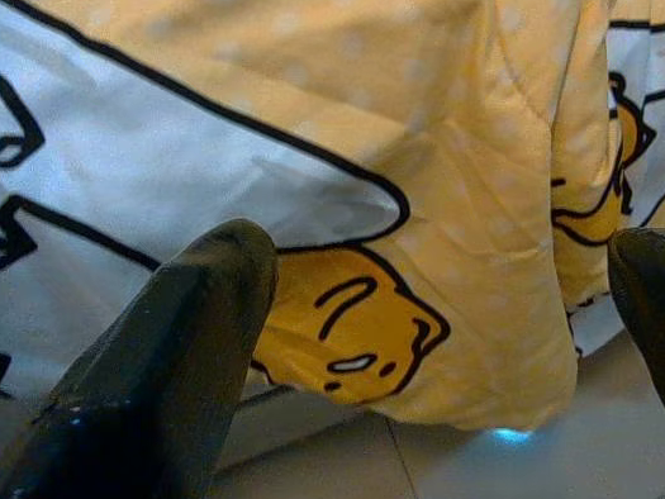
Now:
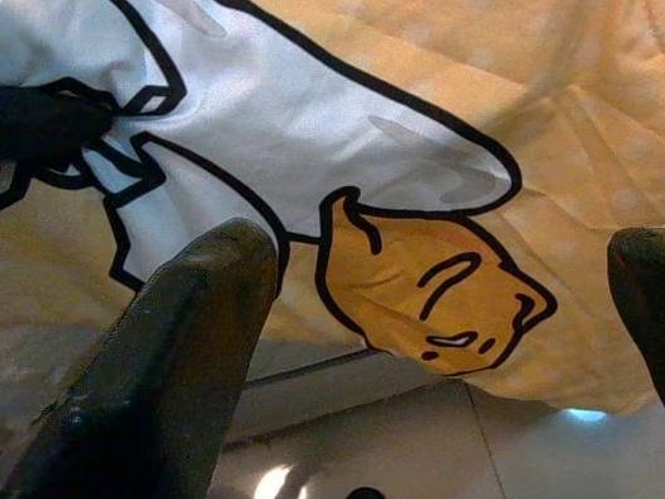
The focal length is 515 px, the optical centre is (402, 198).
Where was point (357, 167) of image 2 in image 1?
[245, 209]
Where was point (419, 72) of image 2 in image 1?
[299, 114]
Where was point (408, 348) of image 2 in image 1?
[310, 381]
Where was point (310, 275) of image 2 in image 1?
hidden
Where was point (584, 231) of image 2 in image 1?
[467, 256]
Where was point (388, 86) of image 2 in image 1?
[269, 128]
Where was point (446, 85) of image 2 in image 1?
[326, 126]
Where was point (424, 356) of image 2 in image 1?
[327, 388]
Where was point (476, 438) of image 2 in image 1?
[396, 469]
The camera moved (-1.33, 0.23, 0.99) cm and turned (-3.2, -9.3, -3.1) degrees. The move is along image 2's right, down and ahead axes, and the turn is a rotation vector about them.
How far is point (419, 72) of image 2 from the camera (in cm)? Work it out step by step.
In image 1: (299, 114)
Lens distortion: small
With the camera's turn undone = (299, 114) rotated by (3.2, 9.3, 3.1) degrees = (389, 83)
Disparity in x = 389 - 419 = -30 px
Pixels from centre = 389 - 402 = -13 px
Depth = (focal length * move right - pixels from centre * move ahead) / disparity = (515 * (-1.33) - (-13) * 0.99) / (-30) = (-684.95 - (-12.87)) / (-30) = -672.08 / (-30) = 22.4 cm
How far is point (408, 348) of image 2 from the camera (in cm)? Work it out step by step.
In image 1: (310, 381)
Lens distortion: small
With the camera's turn undone = (310, 381) rotated by (3.2, 9.3, 3.1) degrees = (387, 344)
Disparity in x = 387 - 408 = -21 px
Pixels from centre = 387 - 402 = -15 px
Depth = (focal length * move right - pixels from centre * move ahead) / disparity = (515 * (-1.33) - (-15) * 0.99) / (-21) = (-684.95 - (-14.85)) / (-21) = -670.1 / (-21) = 31.9 cm
